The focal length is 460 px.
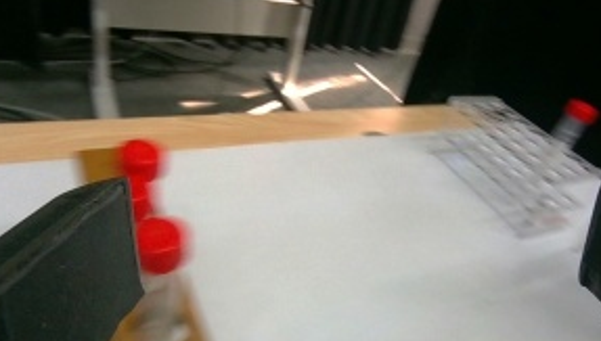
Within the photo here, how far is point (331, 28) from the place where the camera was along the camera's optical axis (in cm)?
248.2

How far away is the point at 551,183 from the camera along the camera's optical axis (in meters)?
0.408

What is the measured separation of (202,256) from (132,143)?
15.1 centimetres

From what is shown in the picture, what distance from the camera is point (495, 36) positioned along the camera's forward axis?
1461 millimetres

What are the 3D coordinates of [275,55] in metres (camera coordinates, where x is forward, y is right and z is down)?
(2.350, -0.127, -0.589)

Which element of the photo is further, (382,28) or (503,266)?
(382,28)

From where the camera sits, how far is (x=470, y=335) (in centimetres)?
32.7

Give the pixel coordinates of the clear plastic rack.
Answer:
(516,164)

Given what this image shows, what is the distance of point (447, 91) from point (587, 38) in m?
0.513

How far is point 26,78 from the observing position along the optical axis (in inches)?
66.42

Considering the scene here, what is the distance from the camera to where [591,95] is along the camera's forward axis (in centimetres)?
116.3

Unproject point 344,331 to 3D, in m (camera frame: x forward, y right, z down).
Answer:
(0.308, 0.030, 0.110)

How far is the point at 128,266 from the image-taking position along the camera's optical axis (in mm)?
85

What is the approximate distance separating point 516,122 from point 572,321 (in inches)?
8.91

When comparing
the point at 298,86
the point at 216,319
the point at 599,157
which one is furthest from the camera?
the point at 298,86

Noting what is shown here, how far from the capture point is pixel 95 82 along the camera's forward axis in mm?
1676

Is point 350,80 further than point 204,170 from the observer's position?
Yes

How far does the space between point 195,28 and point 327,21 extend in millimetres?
924
